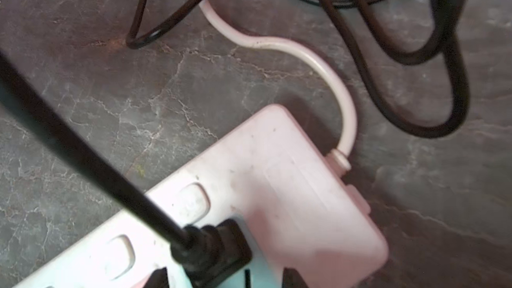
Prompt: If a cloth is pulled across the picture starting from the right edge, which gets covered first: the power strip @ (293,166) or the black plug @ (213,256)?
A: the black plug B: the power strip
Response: B

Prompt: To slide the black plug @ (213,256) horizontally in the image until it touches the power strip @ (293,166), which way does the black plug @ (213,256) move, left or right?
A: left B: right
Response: B

